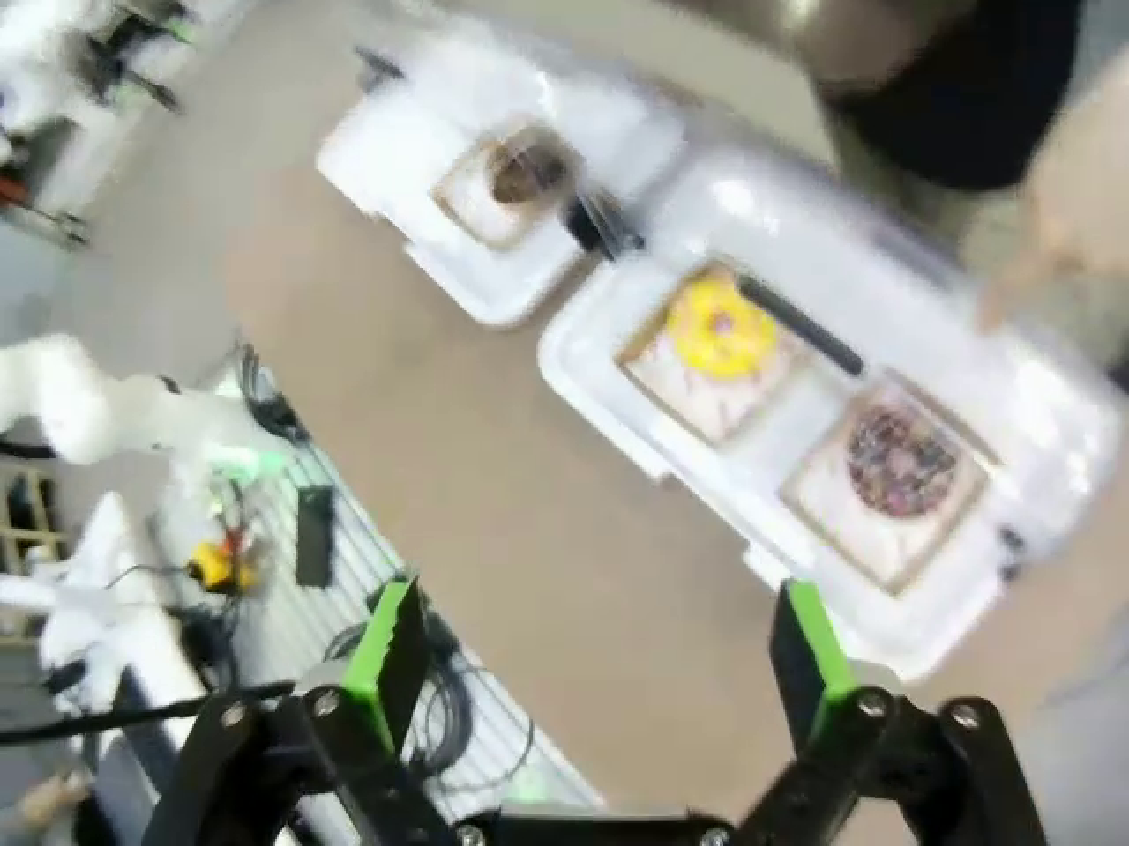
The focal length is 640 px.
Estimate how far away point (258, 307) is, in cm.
82.4
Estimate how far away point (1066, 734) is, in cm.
98.5
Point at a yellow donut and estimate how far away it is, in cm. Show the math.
Location: (724, 335)
Edge pixels: (681, 294), (759, 369)
Apparent size = sqrt((759 - 681)^2 + (369 - 294)^2) = 108 px
Real size: about 9.5 cm
Depth = focal length * real size / apparent size = 640 * 9.5 / 108 = 56.3 cm
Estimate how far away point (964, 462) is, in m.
0.461
